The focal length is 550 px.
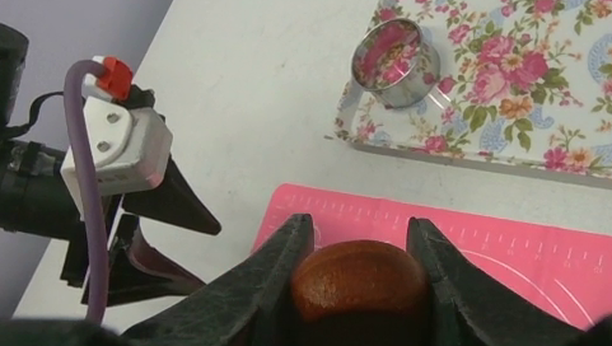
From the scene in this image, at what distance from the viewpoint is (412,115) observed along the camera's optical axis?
0.456 m

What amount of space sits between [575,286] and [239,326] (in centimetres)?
31.1

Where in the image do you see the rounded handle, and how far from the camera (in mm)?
(359, 295), 98 mm

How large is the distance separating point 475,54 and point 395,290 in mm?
379

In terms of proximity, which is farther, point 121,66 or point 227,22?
point 227,22

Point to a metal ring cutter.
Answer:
(393,66)

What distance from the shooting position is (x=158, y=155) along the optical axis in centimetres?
31.8

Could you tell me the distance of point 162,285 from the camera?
1.344ft

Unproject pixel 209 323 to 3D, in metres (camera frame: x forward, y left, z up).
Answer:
(0.078, 0.013, -0.021)

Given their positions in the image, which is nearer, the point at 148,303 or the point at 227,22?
the point at 148,303

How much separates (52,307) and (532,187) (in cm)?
58.1

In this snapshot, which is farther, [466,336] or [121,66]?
[121,66]

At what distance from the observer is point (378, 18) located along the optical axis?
1.682ft

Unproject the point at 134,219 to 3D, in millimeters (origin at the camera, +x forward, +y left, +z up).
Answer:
(345, 101, -28)

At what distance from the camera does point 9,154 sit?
0.355m

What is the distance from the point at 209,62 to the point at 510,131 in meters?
0.409

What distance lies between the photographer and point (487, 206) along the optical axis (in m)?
0.386

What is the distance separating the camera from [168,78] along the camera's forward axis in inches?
28.79

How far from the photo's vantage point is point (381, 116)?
47.8cm
